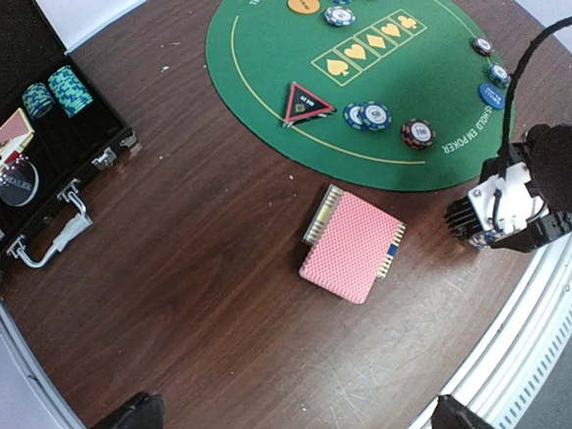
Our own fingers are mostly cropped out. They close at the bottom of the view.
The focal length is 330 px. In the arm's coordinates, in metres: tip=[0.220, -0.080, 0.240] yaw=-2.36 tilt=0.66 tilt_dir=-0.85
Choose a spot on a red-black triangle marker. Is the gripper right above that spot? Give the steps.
Red-black triangle marker: pixel (305, 107)
Where the gripper would land: (282, 353)
Error right in the image ≈ 0.024 m
Error up in the image ≈ 0.274 m
Image right, in the arm's axes = (cos(yaw), sin(yaw)) = (cos(-2.36), sin(-2.36)) = (-0.710, -0.704)
Image up, in the arm's axes = (-sin(yaw), cos(yaw)) = (0.704, -0.710)
Move = error right × image right + error up × image up = 0.024 × (-0.710, -0.704) + 0.274 × (0.704, -0.710) = (0.176, -0.211) m
New position = tip + move = (0.220, -0.080) + (0.176, -0.211) = (0.396, -0.291) m
Distance to move = √(0.176² + (-0.211)²) = 0.275 m
Lined up (within 0.02 m)? 0.275 ≥ 0.02, so no
